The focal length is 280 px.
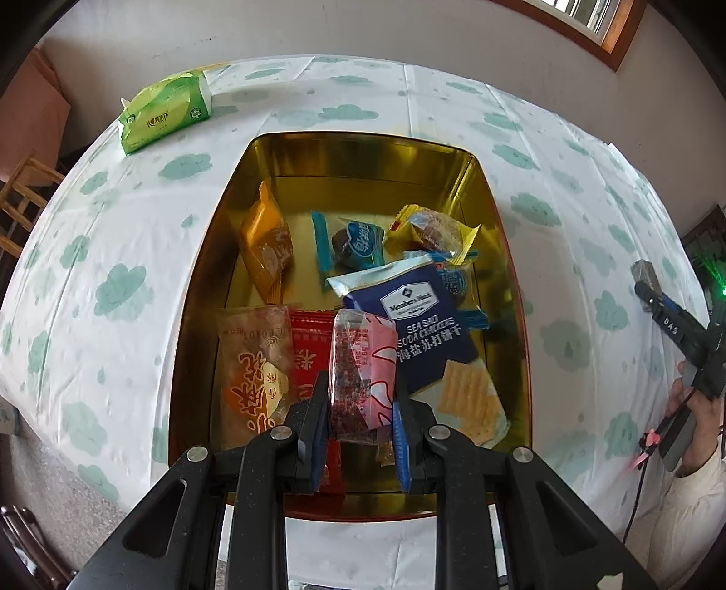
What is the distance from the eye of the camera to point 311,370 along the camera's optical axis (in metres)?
0.15

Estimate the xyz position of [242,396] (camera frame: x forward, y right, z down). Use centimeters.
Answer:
(12.2, -5.7, 4.3)

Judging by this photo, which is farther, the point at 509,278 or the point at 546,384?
the point at 546,384

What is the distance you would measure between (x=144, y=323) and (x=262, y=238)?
11.8 centimetres

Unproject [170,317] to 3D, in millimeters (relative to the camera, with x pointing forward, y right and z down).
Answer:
(167, -137, 6)

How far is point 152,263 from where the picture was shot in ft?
0.60

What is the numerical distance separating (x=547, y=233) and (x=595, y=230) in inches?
4.10

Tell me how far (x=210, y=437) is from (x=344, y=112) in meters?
0.34

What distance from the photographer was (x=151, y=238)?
0.625ft

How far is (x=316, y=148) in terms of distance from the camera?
0.19 m

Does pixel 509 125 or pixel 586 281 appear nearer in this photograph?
pixel 586 281

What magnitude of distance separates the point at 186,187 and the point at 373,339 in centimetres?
24.2

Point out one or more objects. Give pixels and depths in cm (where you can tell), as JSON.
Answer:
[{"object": "blue-wrapped sweet", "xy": [350, 242], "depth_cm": 17.0}, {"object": "yellow-edged wrapped cake", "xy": [431, 234], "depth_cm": 18.1}, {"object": "red packet", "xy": [307, 354], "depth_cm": 15.2}, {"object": "counter", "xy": [113, 254]}, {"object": "green tissue pack", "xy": [166, 110], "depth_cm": 21.7}, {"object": "open gold-lined tin", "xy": [345, 155], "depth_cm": 19.8}]

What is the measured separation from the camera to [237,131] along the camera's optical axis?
25.0 centimetres

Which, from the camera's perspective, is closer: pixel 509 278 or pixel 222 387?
pixel 222 387

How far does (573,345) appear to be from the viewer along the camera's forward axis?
0.18m

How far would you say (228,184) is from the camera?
0.496ft

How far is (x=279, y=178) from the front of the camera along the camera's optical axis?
0.697 ft
